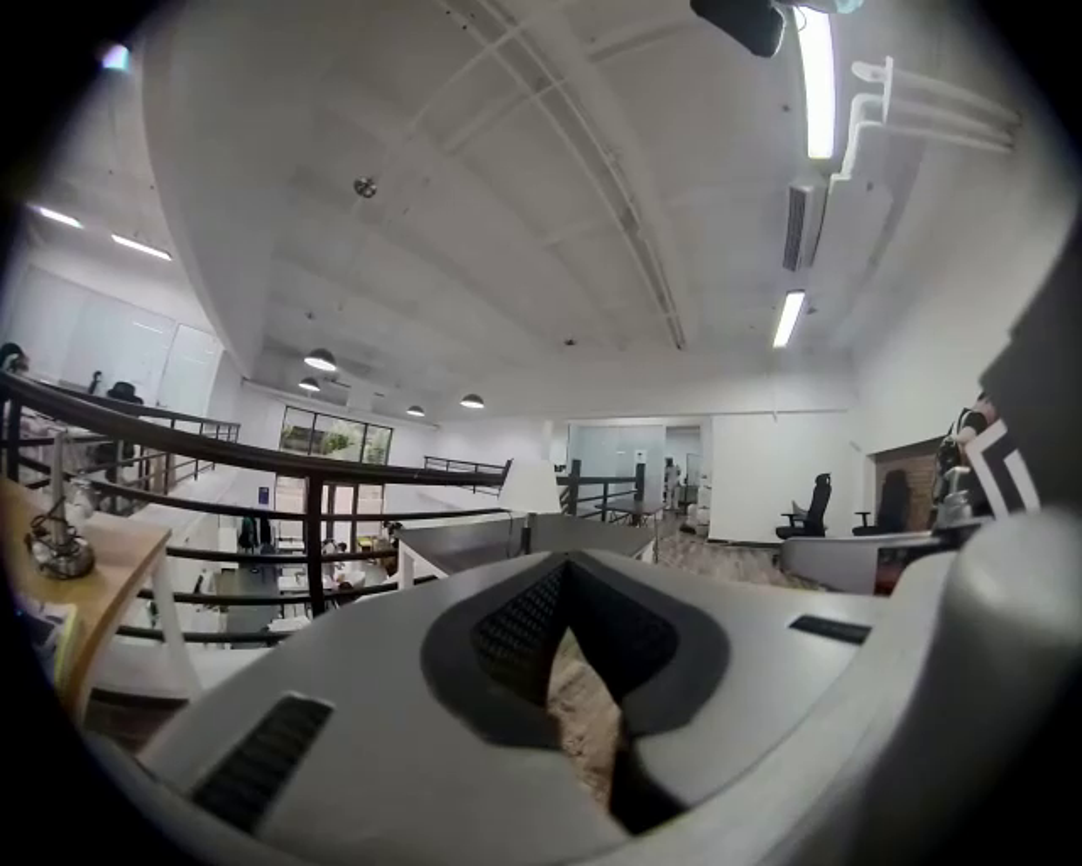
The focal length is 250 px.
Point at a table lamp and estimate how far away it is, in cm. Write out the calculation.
Location: (528, 491)
Opposite edges: (499, 505), (560, 505)
Apparent size = 560 - 499 = 61 px
Actual size ≈ 19.1 cm
Depth = focal length · actual size / apparent size = 250 · 19.1 / 61 = 78.3 cm
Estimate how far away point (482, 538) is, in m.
1.06
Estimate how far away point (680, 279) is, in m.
2.72
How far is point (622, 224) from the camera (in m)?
2.08
